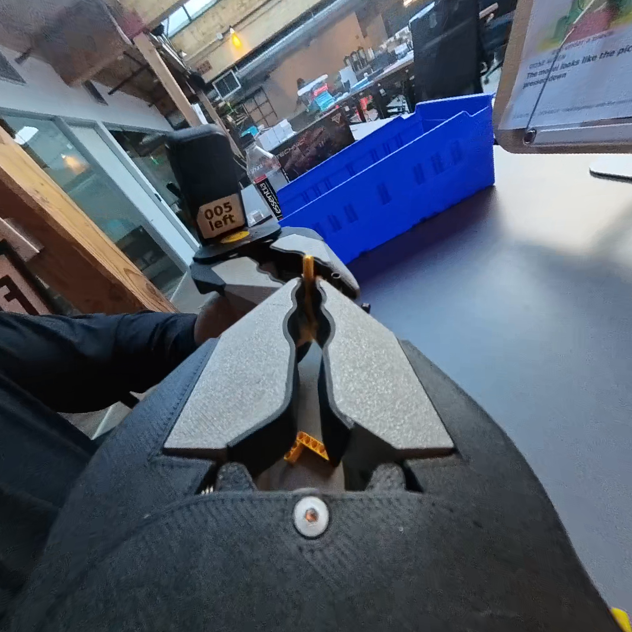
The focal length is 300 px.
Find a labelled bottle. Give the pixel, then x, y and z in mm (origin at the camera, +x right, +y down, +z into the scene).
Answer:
[262,174], at (-111, -289, 601)

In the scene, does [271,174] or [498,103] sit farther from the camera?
[271,174]

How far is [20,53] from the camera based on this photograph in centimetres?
336.1

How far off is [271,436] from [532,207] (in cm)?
37.0

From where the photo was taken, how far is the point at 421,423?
7.1cm

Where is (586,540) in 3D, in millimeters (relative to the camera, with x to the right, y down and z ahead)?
(114, 95, 131)

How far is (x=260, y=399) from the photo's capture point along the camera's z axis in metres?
0.07

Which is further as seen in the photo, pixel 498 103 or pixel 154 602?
pixel 498 103

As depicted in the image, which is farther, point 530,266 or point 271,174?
point 271,174

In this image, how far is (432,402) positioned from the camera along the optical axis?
76 mm

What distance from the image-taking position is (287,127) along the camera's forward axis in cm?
337.1

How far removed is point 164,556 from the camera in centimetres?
4.5

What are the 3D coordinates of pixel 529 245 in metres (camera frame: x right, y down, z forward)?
(0.194, -0.065, 0.277)

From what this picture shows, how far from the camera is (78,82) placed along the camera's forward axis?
3.94m

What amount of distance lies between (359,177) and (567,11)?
0.667ft

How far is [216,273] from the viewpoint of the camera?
0.645 ft

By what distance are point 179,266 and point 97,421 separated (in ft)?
9.83

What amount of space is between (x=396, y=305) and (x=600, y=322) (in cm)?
15.0
